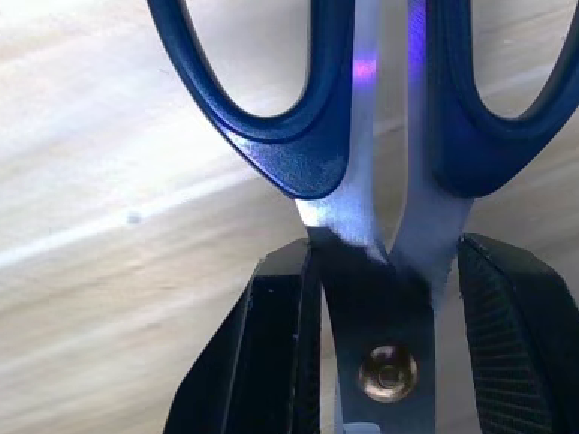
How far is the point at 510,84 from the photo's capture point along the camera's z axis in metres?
0.18

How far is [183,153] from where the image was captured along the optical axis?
18.9cm

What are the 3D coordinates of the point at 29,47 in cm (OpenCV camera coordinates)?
(-8.9, -5.9, 20.7)

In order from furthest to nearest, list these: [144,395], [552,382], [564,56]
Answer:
[144,395] > [564,56] > [552,382]

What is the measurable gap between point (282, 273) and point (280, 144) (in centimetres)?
1.8

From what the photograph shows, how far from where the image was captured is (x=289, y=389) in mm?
66

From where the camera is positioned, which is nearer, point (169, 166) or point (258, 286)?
point (258, 286)

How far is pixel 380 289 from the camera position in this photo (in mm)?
95

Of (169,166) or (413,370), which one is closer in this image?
(413,370)

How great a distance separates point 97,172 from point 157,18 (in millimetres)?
114

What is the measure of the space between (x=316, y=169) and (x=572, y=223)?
114mm

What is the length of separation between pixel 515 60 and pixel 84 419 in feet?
0.56

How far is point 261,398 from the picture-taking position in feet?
0.21

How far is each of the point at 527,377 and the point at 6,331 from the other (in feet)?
0.52

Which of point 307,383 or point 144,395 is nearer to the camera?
point 307,383

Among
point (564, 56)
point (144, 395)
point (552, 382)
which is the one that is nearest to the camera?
point (552, 382)

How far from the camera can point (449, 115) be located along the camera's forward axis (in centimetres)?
8.4

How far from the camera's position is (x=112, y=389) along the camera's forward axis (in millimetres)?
170

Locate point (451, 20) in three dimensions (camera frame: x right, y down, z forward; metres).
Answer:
(0.023, -0.029, 0.083)

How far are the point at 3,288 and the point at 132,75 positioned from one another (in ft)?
0.26

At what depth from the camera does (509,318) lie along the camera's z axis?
0.238ft

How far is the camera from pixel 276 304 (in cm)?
7.6

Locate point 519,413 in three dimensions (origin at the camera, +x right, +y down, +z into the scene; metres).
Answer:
(0.027, 0.024, 0.069)
